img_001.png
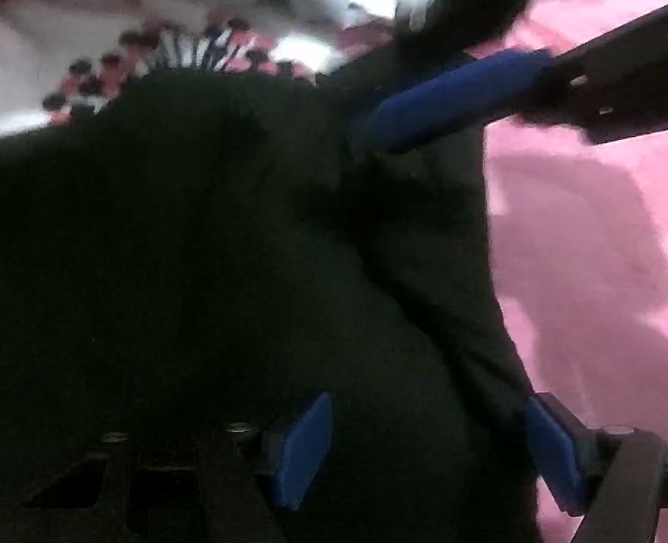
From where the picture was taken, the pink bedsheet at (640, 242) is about 0.236 m away.
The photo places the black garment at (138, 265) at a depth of 0.165 m.
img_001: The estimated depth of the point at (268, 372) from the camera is 0.152 m.
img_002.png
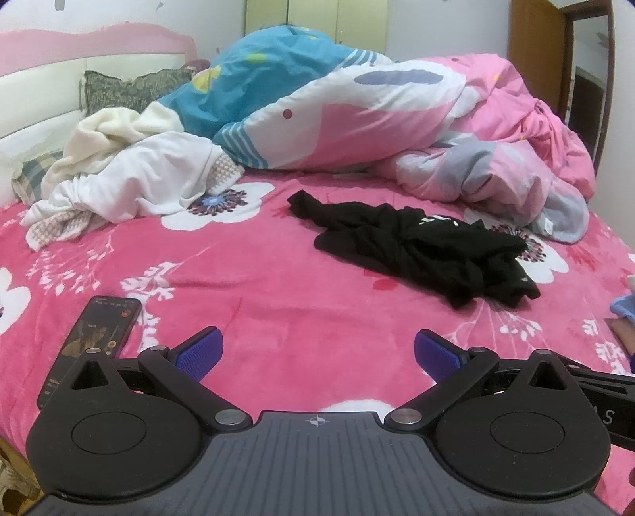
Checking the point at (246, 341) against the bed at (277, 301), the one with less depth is the point at (246, 341).
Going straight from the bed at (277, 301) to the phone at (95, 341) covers 0.204 m.
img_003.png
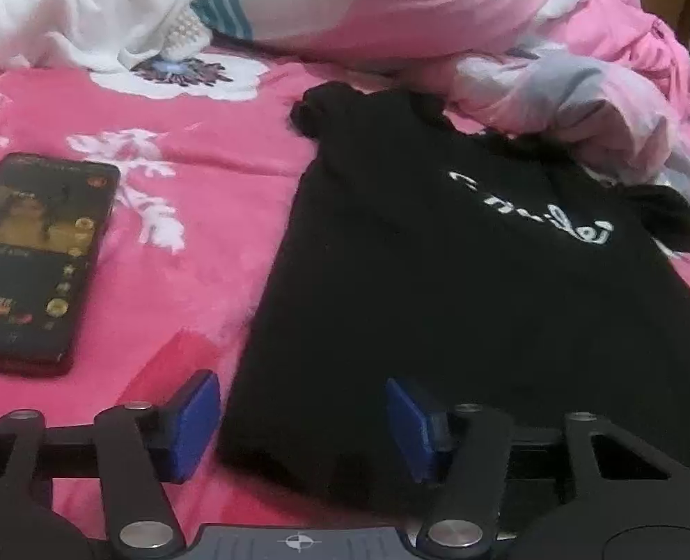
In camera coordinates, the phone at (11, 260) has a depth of 0.192 m.
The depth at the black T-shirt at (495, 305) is 0.293 m.
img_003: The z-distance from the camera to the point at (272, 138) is 0.418 m.
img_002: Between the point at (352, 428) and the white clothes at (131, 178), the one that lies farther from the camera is the white clothes at (131, 178).
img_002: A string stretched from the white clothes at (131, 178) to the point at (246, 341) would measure 0.390 m.
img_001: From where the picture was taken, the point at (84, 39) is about 0.219 m away.
